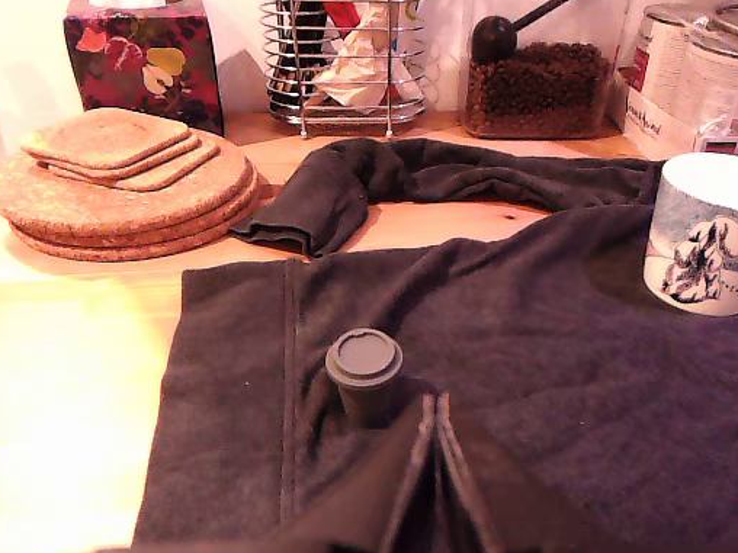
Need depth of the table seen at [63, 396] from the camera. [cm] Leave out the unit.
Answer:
35.5
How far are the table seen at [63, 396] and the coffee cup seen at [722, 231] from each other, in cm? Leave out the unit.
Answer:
37.9
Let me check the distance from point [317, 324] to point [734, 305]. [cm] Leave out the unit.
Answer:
26.4
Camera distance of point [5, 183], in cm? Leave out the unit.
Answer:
48.6
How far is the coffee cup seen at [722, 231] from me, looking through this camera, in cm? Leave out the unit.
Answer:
37.7
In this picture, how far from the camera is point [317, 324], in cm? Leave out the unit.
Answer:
39.1
